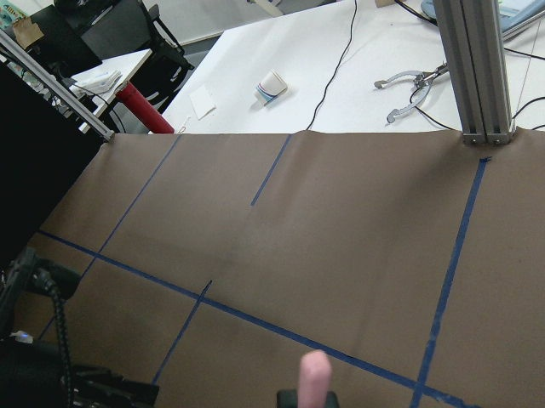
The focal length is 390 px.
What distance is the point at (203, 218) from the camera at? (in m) 0.853 m
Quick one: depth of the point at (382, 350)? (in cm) 50.8 cm
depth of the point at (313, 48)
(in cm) 124.0 cm
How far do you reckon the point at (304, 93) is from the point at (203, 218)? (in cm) 50.1 cm
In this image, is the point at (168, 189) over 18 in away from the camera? yes
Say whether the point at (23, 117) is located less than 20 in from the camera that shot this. no
